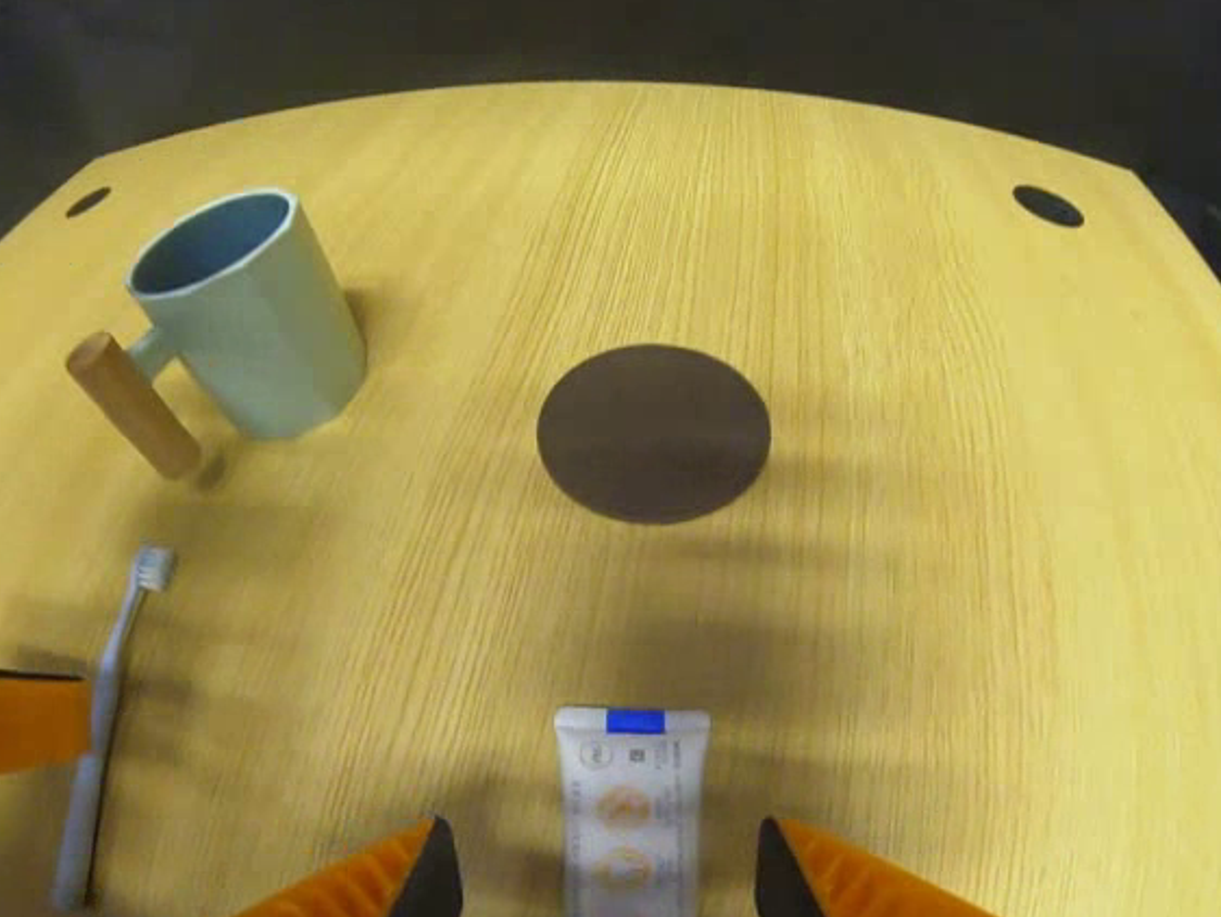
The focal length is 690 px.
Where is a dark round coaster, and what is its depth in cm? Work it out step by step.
Location: (652, 433)
Edge pixels: (537, 434), (770, 434)
Size in pixels = 770 - 537 = 233 px
True size: about 8.2 cm
Distance from the camera = focal length * true size / size in pixels = 690 * 8.2 / 233 = 24.3 cm
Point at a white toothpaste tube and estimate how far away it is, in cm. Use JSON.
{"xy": [635, 748], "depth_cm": 18.2}
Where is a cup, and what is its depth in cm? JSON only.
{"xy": [229, 277], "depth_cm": 18.1}
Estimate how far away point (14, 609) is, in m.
0.219
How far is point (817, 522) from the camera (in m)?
0.221
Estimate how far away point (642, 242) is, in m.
0.306
